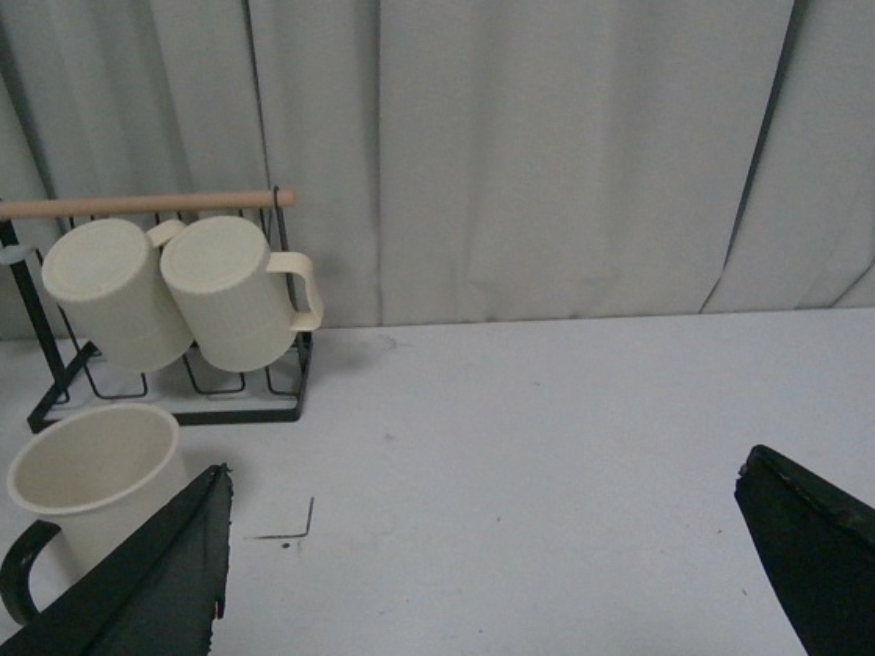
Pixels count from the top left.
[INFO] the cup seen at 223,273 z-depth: 16.5 inches
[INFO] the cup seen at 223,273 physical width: 3.8 inches
